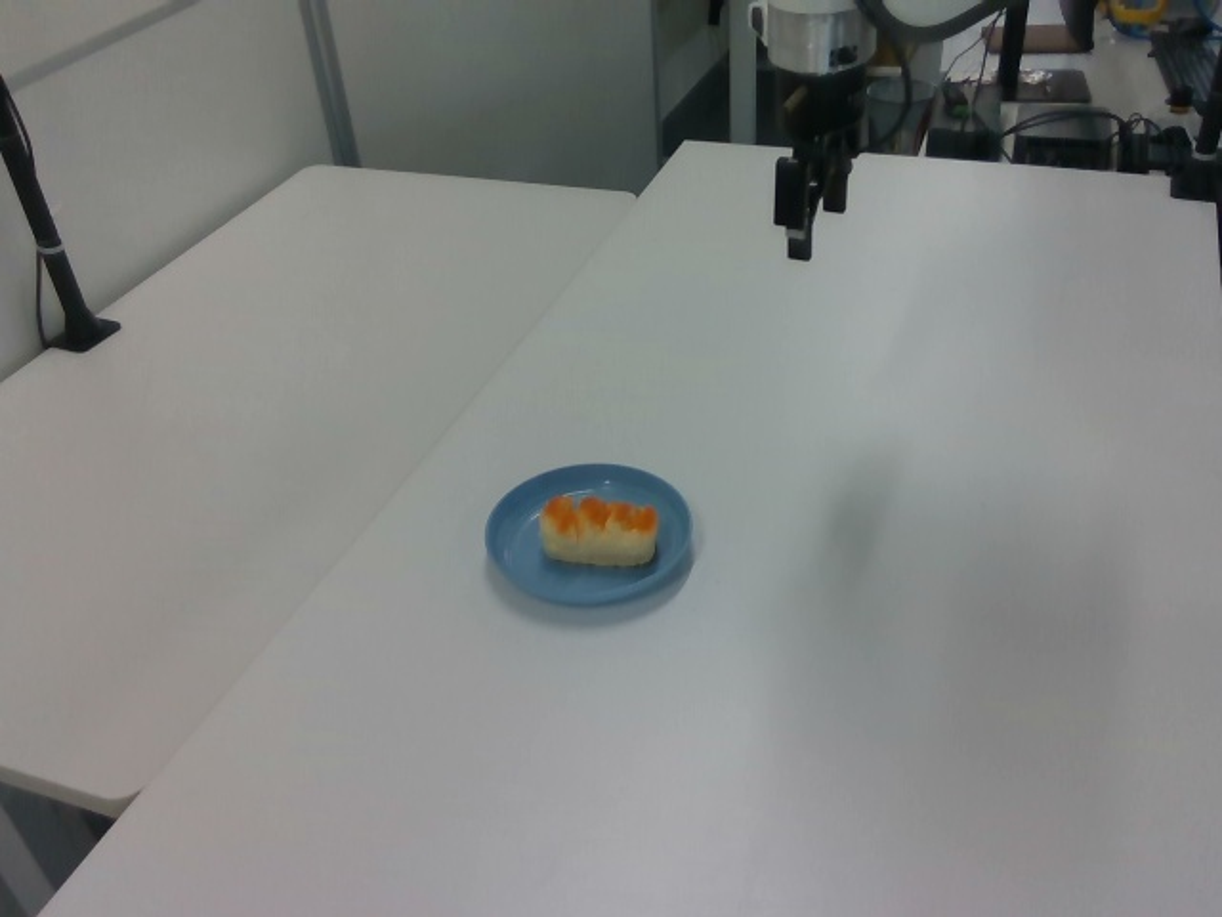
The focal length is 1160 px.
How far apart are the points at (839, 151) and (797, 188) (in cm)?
8.3
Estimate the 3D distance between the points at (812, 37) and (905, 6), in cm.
12.8
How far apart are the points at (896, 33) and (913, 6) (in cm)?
3.3
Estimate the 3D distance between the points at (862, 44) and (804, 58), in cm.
4.7
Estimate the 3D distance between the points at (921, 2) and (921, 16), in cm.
1.0
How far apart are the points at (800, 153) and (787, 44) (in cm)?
9.4
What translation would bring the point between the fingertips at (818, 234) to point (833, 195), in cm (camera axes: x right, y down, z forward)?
1.8, -3.9, 1.7
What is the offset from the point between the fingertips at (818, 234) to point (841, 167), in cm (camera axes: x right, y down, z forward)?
1.8, -5.9, -1.4
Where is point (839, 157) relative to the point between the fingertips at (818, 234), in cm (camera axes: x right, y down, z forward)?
1.5, -6.5, -2.1
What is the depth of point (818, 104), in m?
0.963
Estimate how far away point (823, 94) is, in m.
0.958
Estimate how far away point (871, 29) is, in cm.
93.8
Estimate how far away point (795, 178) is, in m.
0.979
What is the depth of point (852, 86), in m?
0.962
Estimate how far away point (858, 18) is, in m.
0.918
